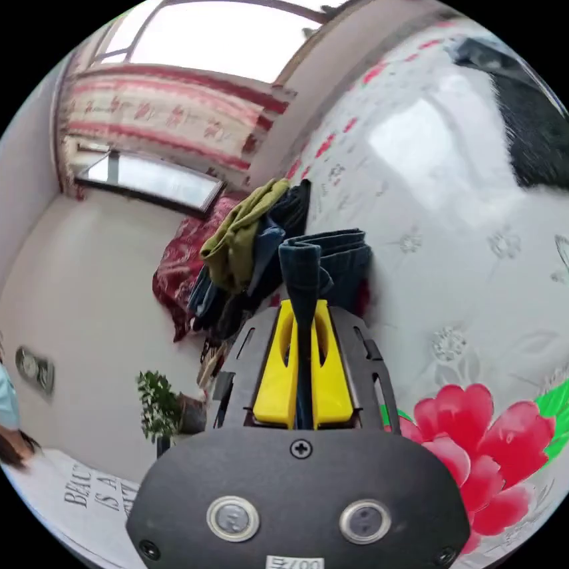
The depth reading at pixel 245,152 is 1268 millimeters.
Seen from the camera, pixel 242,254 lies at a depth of 446 millimeters.
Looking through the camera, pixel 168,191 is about 1354 millimeters away.
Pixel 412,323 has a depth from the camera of 176 millimeters.
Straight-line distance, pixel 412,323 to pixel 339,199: 359 millimeters.
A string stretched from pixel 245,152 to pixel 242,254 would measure 1287 millimeters.
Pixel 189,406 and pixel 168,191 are 1655 millimeters apart.
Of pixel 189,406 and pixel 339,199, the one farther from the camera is pixel 189,406.
